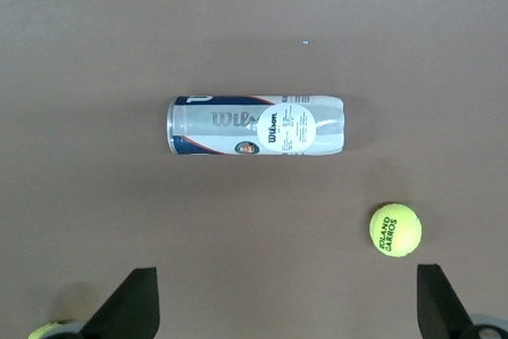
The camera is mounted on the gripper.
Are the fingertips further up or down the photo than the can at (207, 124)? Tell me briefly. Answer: In the photo, the fingertips appear further down.
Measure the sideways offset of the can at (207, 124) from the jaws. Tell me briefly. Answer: Something like 11.6 cm left.
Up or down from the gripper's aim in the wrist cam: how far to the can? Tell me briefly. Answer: I'd say 0.3 cm up.
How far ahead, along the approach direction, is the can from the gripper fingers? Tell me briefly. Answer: The can: 36.2 cm.
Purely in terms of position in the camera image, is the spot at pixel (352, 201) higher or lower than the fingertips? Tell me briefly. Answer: In the camera image, the spot at pixel (352, 201) appears higher than the fingertips.
